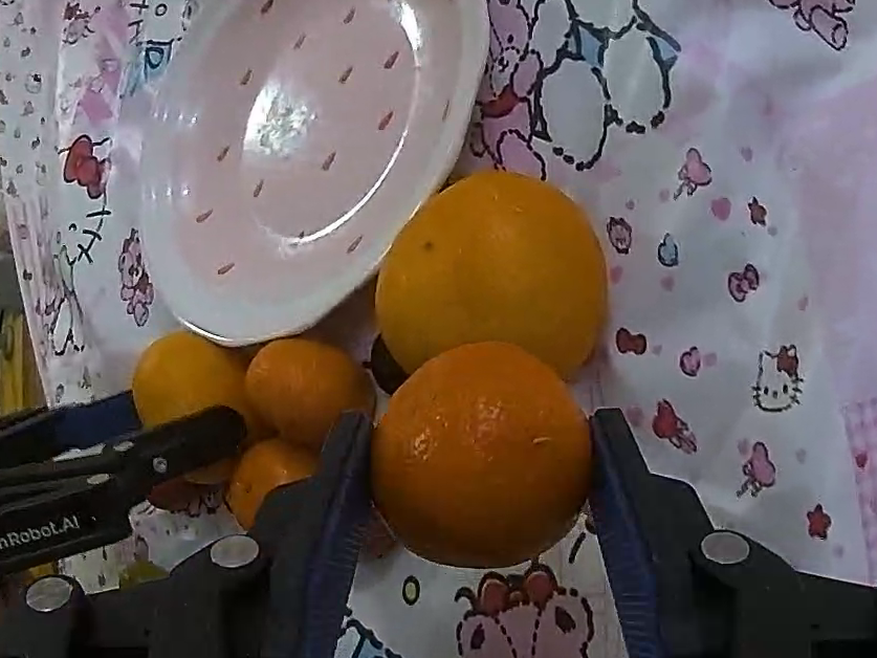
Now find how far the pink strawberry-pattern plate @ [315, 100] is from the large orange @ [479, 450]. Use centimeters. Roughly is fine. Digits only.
21
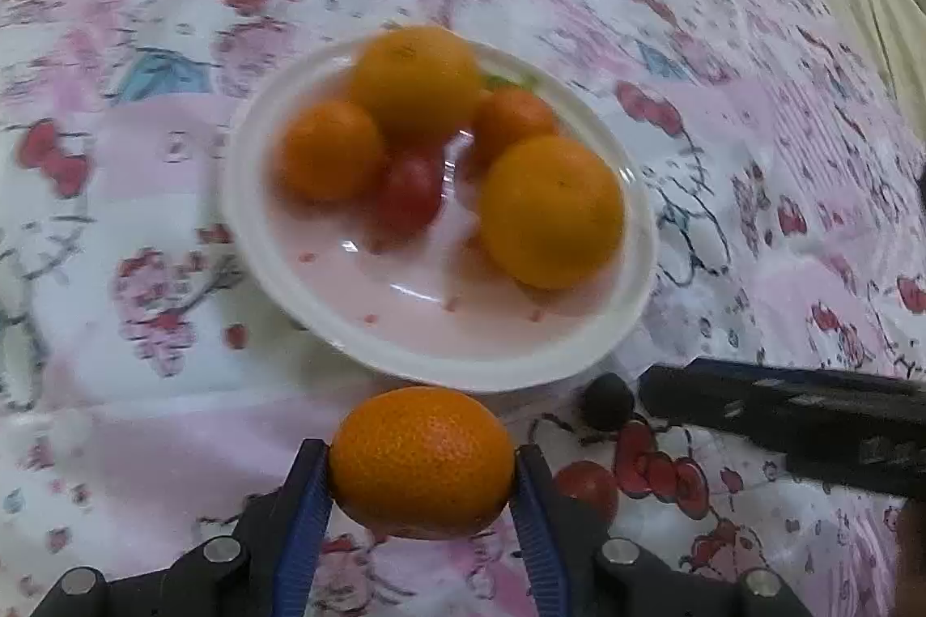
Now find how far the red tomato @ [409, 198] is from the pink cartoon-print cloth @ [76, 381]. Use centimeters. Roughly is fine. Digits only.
15
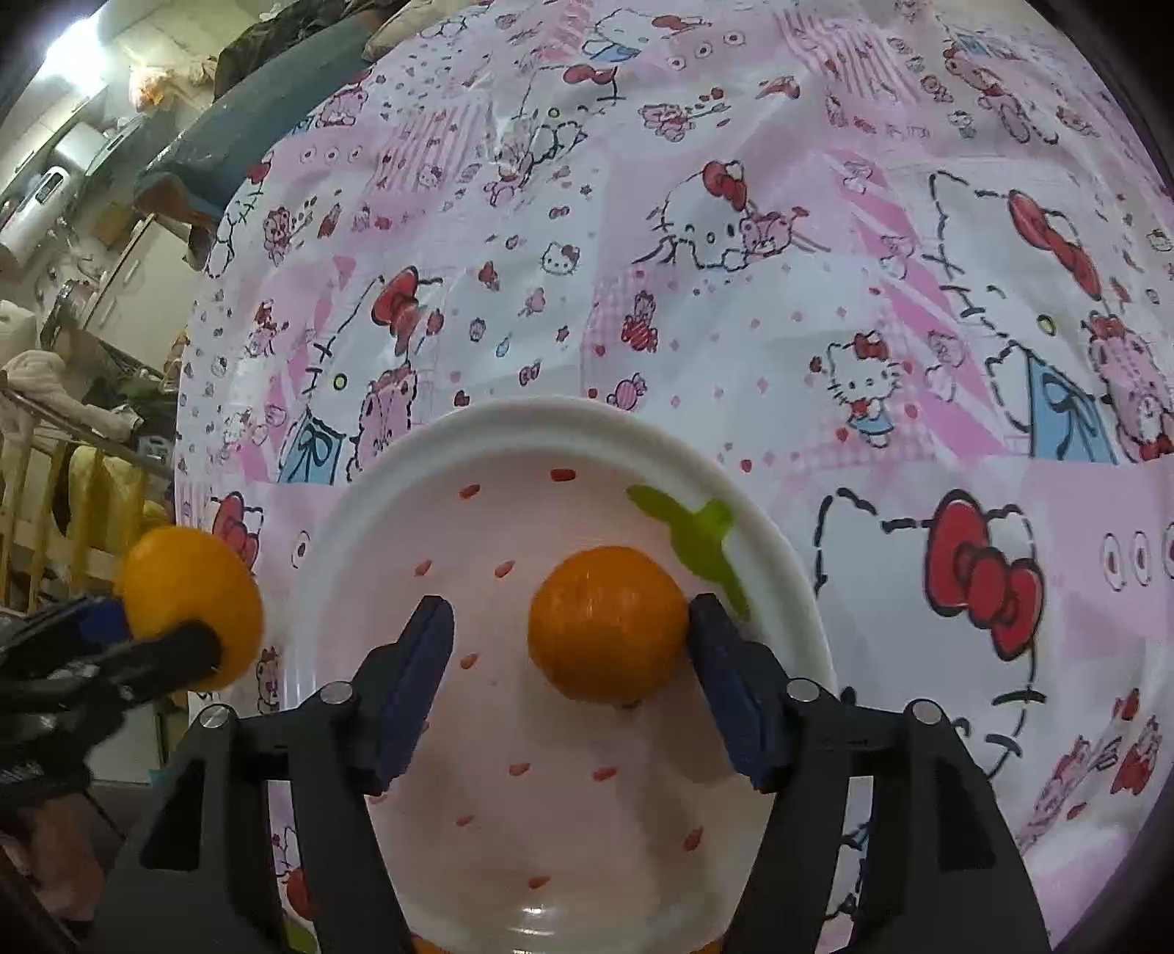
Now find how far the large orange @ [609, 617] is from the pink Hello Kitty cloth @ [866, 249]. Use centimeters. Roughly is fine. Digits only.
16
